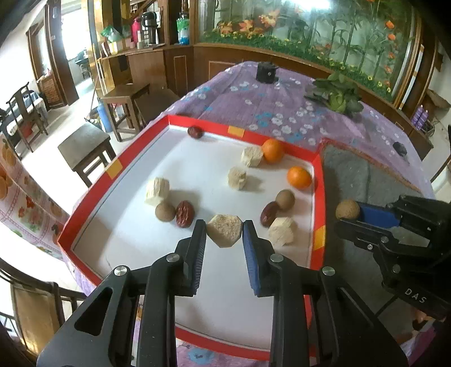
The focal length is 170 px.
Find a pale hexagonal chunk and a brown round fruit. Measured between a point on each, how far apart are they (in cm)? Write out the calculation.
Pale hexagonal chunk: at (223, 228), depth: about 11.7 cm
Brown round fruit: at (285, 198), depth: about 18.5 cm
Offset in the image plane: about 7.1 cm
Depth offset = 18.5 - 11.7 = 6.8 cm
Straight-line distance = sqrt(offset in the image plane^2 + depth offset^2) = sqrt(7.1^2 + 6.8^2) = 9.8 cm
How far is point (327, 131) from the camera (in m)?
0.326
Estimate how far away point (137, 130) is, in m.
1.223
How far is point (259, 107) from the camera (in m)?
0.359
